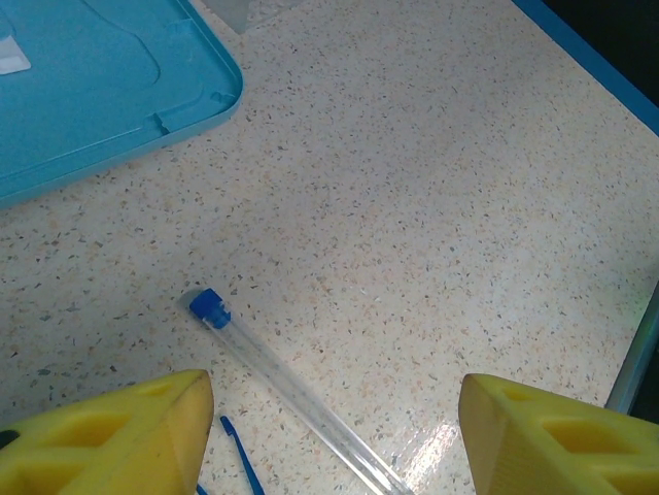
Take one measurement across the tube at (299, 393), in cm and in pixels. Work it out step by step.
Actual span ≈ 1.4 cm
Edge pixels: (288, 405), (307, 386)
Apparent span = √((307 - 288)² + (405 - 386)²) = 27 px
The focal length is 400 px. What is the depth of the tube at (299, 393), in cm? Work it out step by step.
Depth = focal length × actual span / apparent span = 400 × 1.4 / 27 = 20.7 cm
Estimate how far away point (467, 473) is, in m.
0.23
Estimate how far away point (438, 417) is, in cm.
23.8
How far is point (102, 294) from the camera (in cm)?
21.0
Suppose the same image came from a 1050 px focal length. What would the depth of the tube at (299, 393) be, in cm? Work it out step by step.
Depth = focal length × actual span / apparent span = 1050 × 1.4 / 27 = 54.4 cm
